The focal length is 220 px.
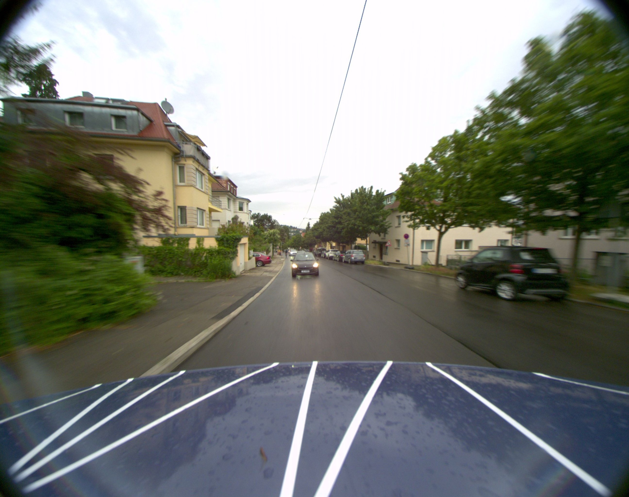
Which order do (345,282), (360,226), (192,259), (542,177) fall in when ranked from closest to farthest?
(542,177) < (345,282) < (192,259) < (360,226)

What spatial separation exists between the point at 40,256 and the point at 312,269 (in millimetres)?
10274

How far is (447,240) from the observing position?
995 inches

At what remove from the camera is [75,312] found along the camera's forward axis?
157 inches

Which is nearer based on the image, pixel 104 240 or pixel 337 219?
pixel 104 240

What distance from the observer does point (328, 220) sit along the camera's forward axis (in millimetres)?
40290

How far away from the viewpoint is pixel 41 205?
4.76 m

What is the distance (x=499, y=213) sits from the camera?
930 cm

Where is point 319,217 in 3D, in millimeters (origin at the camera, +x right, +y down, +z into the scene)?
(1076, -8467, 56443)

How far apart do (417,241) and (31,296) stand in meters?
26.4

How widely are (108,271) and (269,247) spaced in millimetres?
31420

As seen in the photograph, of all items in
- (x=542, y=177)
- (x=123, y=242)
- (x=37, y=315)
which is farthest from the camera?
(x=542, y=177)

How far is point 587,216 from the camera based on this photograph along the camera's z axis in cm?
648

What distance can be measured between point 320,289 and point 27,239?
7.87m

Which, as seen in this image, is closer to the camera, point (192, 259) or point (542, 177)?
point (542, 177)

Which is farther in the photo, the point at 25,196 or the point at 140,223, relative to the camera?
the point at 140,223

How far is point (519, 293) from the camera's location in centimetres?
587

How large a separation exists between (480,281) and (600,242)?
12.3 metres

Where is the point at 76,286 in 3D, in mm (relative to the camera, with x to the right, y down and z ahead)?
(-4288, 638, 3963)

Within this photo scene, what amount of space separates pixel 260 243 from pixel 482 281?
32270 mm

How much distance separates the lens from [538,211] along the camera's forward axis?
7198mm

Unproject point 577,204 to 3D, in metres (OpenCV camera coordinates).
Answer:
(7.90, -1.40, 6.66)

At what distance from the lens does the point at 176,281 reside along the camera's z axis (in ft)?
38.2
